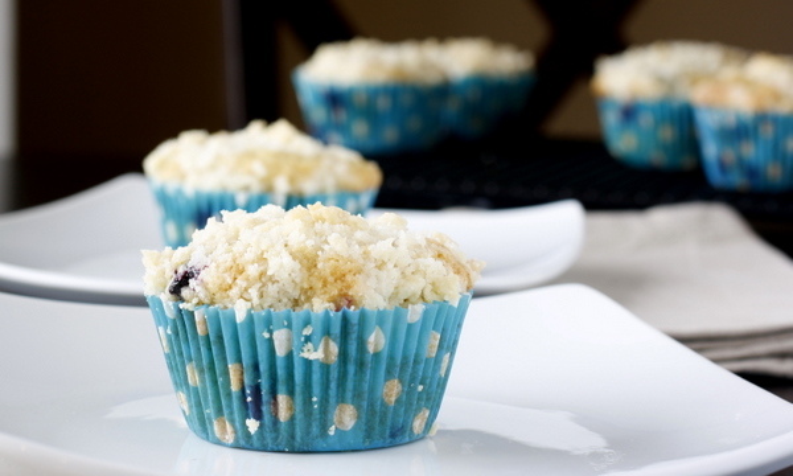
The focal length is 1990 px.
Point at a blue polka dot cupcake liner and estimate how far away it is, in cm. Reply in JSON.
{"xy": [308, 373], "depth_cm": 43.6}
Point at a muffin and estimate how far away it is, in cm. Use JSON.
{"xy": [308, 328], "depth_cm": 42.8}
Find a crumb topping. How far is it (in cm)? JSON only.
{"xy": [309, 262], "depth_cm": 43.0}
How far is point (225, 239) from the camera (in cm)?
44.6
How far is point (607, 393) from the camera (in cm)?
46.2
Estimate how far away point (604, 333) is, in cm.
48.7
